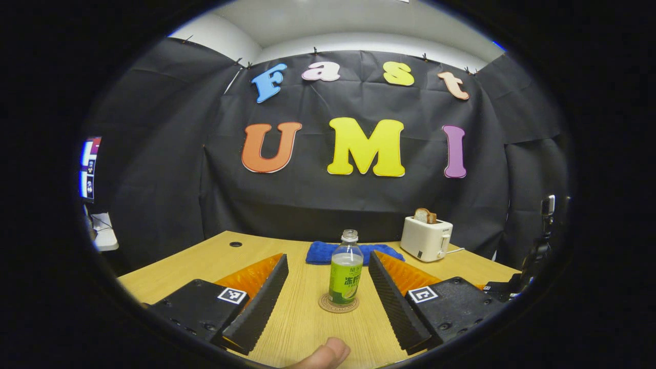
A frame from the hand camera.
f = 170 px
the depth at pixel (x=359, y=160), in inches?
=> The distance from the camera to pixel (x=359, y=160) is 24.6 in.
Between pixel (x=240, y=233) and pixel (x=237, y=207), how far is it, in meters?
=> The Euclidean distance from pixel (x=237, y=207) to pixel (x=240, y=233) measures 0.133 m.
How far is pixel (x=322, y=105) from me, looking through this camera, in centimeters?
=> The camera is separated from pixel (x=322, y=105) by 64.3 cm.
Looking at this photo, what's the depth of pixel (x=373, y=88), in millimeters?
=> Relative to the camera, pixel (x=373, y=88) sits at a depth of 632 mm.
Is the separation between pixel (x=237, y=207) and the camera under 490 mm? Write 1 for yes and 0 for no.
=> 0
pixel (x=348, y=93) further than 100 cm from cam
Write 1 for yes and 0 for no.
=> 0
